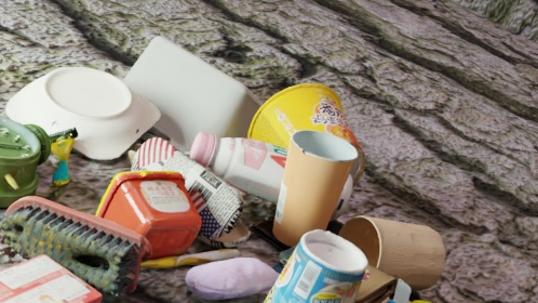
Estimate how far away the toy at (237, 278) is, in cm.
103.4
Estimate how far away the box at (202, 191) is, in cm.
111.6
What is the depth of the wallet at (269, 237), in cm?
120.7
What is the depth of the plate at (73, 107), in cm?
124.0
